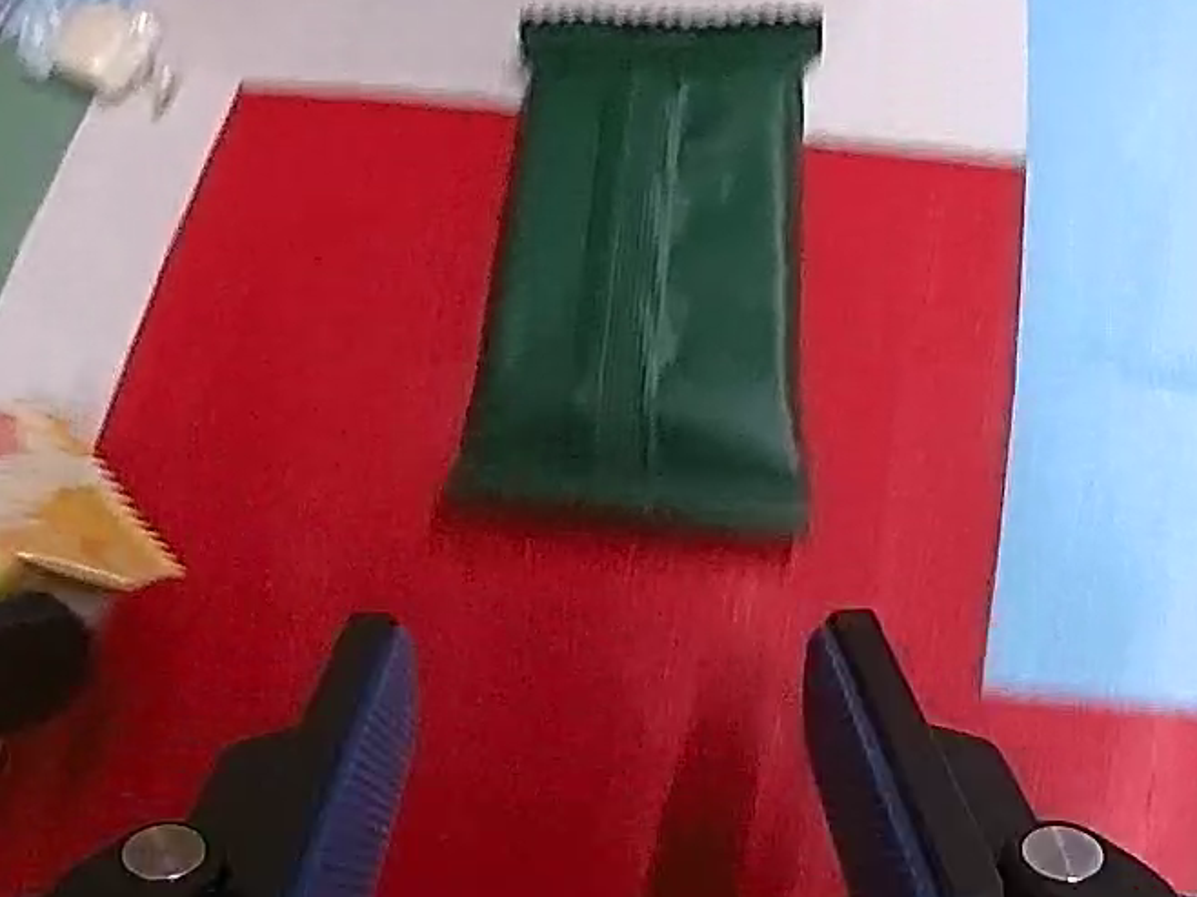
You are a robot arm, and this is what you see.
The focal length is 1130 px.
the dark green snack packet span across ... 1.9 inches.
distance camera to the dark green snack packet ... 6.7 inches.
